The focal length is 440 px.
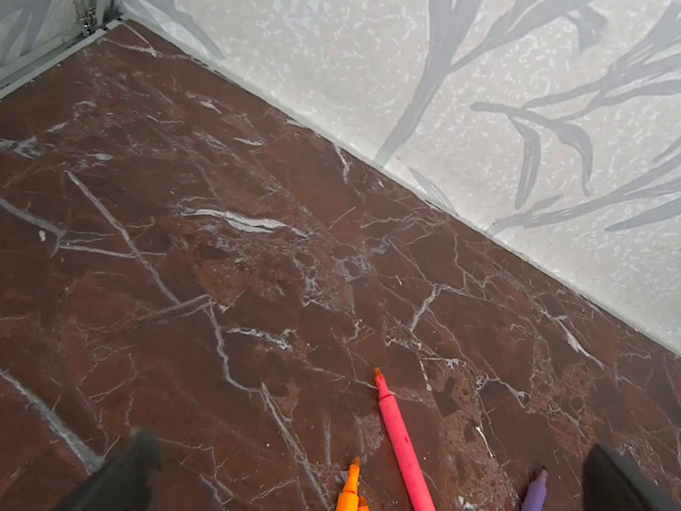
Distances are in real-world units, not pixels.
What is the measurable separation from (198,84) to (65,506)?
49.3 cm

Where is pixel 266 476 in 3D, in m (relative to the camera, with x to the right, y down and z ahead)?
(-0.049, 0.141, 0.317)

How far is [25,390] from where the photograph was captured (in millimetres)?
280

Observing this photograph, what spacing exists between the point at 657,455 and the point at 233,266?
0.553m

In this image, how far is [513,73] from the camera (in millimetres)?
505

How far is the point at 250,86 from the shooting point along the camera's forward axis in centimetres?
56.8

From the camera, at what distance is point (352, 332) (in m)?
0.417

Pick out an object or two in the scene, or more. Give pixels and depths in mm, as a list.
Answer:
- red-pink pen [406,461]: 359 mm

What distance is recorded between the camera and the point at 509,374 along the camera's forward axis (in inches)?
19.19

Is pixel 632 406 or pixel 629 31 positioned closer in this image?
pixel 629 31

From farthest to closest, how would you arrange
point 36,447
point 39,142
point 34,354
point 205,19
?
point 205,19 > point 39,142 > point 34,354 > point 36,447

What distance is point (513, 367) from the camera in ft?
1.631

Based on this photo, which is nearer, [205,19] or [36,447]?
[36,447]

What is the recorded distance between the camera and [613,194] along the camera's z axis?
0.586 meters

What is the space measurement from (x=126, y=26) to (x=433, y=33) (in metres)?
0.354

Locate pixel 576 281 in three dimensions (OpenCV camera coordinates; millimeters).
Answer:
(387, 38, 696)

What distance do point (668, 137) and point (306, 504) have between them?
568mm

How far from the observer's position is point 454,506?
371mm
